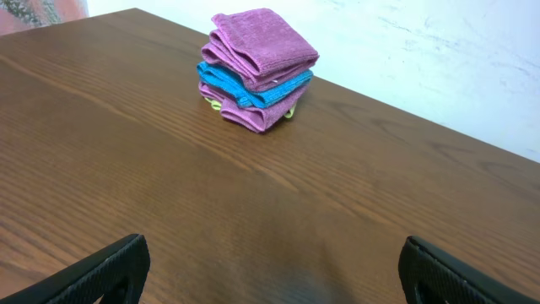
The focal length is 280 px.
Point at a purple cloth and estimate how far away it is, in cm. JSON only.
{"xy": [256, 46], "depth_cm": 35.1}
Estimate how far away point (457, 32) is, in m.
0.510
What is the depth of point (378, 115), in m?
0.538
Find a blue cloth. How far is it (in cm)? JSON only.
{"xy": [216, 75], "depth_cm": 36.4}
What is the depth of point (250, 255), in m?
0.255
